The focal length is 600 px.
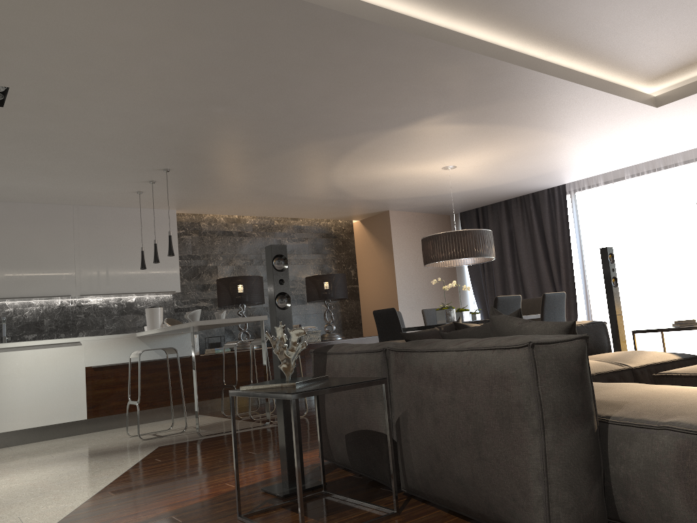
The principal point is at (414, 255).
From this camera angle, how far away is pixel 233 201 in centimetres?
733

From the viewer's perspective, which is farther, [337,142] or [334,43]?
[337,142]

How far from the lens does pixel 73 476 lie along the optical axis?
4006mm

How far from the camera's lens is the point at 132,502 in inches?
124

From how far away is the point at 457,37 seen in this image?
3.84 m

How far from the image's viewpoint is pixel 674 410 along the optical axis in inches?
77.6

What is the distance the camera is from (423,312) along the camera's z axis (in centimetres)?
741

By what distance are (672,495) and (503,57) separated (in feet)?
10.2

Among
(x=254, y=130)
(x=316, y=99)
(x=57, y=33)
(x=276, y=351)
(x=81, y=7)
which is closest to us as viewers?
(x=276, y=351)

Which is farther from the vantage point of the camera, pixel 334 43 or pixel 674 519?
pixel 334 43

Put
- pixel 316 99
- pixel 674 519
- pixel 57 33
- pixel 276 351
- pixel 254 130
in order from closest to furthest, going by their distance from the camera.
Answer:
1. pixel 674 519
2. pixel 276 351
3. pixel 57 33
4. pixel 316 99
5. pixel 254 130

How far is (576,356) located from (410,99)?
3095 millimetres

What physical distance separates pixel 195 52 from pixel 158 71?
361 mm

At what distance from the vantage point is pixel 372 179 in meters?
6.96

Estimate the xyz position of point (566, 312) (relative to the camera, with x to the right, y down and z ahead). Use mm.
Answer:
(2170, 808, 8536)

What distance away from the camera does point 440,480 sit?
2.37m

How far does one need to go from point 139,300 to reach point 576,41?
585cm

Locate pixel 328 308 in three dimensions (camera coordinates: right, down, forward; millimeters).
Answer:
(-1245, 761, 8667)

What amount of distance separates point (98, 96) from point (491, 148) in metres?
3.63

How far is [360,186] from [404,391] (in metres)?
4.89

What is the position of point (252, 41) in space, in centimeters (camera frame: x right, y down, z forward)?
(-94, -125, 349)

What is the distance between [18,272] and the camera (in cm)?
633

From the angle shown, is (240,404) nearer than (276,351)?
No
